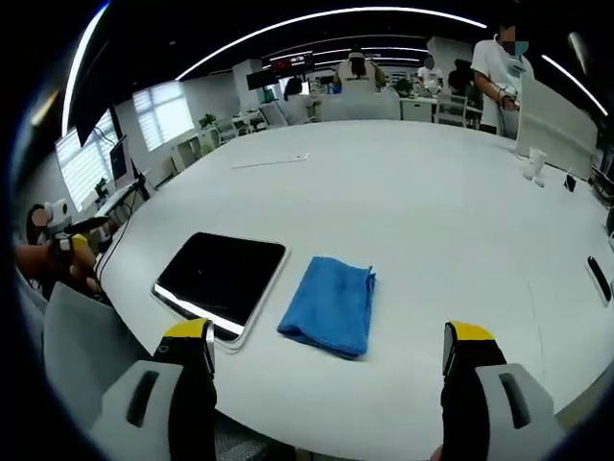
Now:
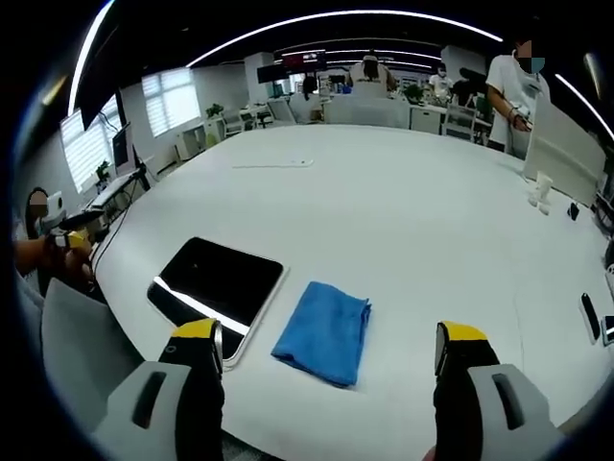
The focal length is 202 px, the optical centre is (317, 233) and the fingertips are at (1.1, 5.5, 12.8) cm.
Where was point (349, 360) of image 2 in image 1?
[358, 329]
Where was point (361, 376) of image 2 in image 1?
[371, 345]
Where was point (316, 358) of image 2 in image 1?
[323, 330]
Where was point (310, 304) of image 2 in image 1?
[314, 278]
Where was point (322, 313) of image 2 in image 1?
[326, 286]
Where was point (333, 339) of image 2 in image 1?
[339, 310]
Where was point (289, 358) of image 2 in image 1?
[295, 333]
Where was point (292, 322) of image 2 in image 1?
[297, 296]
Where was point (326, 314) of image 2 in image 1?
[330, 286]
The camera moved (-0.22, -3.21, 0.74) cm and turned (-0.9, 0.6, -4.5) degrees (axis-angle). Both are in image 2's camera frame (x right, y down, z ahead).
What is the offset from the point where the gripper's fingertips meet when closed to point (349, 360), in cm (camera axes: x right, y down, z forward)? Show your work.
Match in image 1: (358, 329)
Lens distortion: too large to triangulate
Depth ≈ 15.9 cm
Right of the camera ≈ 3.0 cm
Down from the camera ≈ 11.7 cm
Offset = (right, down, depth) − fingertips = (3.0, 11.7, 15.9) − (1.1, 5.5, 12.8) = (1.9, 6.2, 3.1) cm
Would closing now pinch that exact spot? no
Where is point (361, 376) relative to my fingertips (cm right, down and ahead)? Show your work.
Match in image 1: (371, 345)
Lens distortion: too large to triangulate
Depth ≈ 15.8 cm
Right of the camera ≈ 4.3 cm
Down from the camera ≈ 14.0 cm
Offset = (right, down, depth) − fingertips = (4.3, 14.0, 15.8) − (1.1, 5.5, 12.8) = (3.2, 8.5, 3.0) cm
Would closing now pinch that exact spot? no
